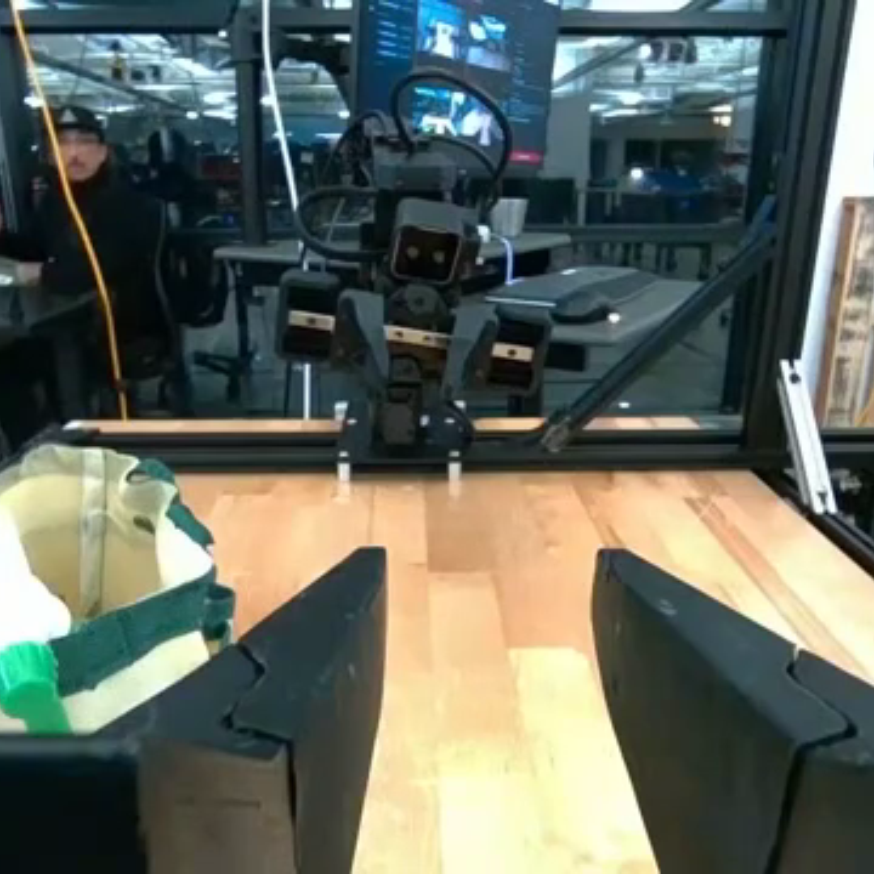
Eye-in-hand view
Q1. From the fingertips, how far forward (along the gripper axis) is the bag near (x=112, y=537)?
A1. 27.6 cm

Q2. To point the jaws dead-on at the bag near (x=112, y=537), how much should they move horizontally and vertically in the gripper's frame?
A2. left by 17.1 cm, down by 13.3 cm

